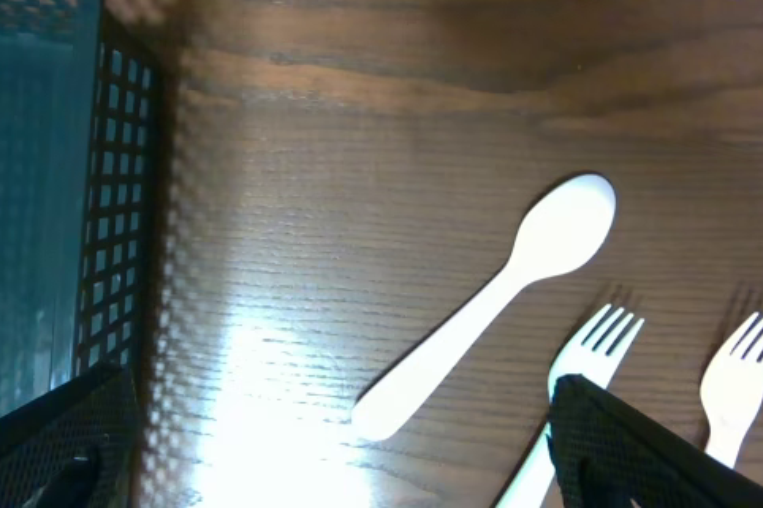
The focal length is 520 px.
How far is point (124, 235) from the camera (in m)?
0.21
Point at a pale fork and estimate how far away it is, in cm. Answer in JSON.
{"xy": [740, 372], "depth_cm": 22.7}
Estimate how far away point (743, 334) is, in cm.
22.8
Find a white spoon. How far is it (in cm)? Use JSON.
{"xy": [567, 223], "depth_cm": 22.8}
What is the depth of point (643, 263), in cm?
23.0
